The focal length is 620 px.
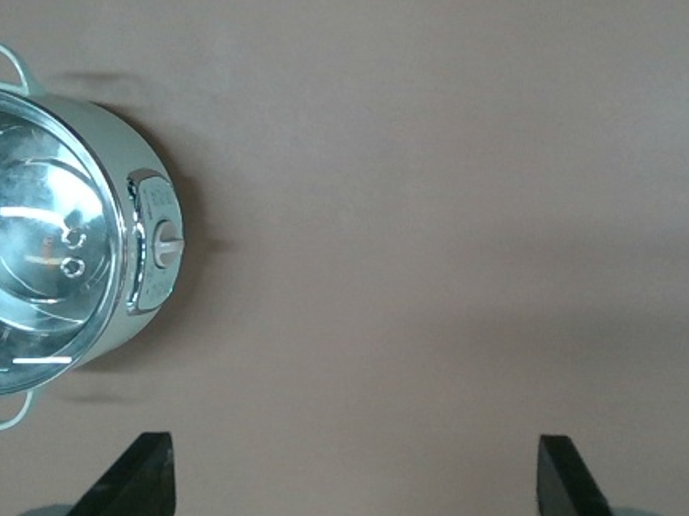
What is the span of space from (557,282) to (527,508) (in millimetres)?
233

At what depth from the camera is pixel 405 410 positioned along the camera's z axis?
2.019 feet

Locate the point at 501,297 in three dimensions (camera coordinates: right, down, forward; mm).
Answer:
(152, 38, 590)

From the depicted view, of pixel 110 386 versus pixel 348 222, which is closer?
pixel 348 222

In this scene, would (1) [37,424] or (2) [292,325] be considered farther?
(1) [37,424]

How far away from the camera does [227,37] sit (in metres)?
0.582

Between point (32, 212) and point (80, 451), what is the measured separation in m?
0.253

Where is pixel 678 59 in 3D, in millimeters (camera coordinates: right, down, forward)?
(311, -185, 543)

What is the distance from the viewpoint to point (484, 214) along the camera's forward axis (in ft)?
1.906

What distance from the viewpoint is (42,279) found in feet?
1.851

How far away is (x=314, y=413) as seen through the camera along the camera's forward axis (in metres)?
0.625

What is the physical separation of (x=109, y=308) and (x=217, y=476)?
243 mm

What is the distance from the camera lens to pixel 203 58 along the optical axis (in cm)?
58.7

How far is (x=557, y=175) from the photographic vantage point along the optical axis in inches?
22.41

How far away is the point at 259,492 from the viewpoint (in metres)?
0.643

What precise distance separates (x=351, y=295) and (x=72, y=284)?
24.7 cm

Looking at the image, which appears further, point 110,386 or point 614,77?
point 110,386

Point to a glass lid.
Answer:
[16,255]
